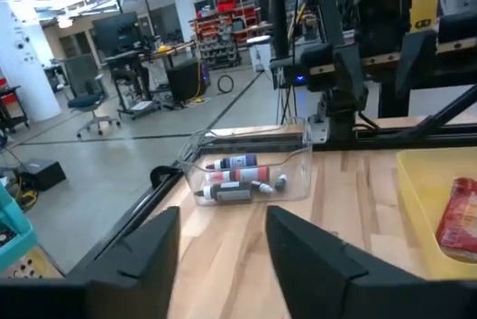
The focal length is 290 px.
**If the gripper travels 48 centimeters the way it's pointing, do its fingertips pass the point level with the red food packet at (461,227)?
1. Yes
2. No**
1

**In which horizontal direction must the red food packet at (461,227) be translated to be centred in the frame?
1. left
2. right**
1

